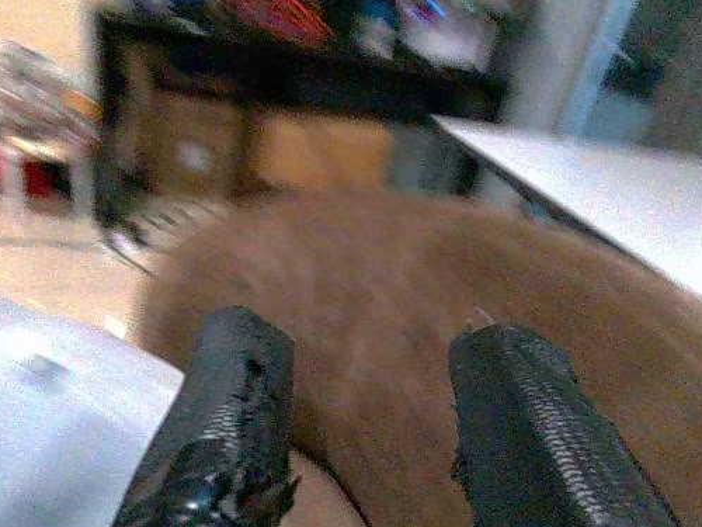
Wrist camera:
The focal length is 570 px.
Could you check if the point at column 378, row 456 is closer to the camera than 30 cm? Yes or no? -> No
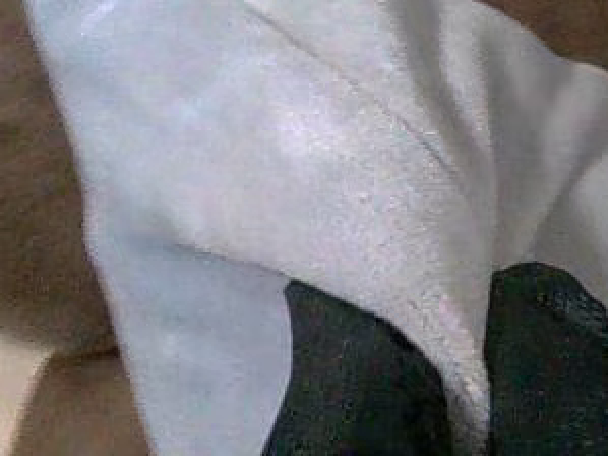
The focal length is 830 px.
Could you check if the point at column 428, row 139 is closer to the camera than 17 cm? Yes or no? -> Yes
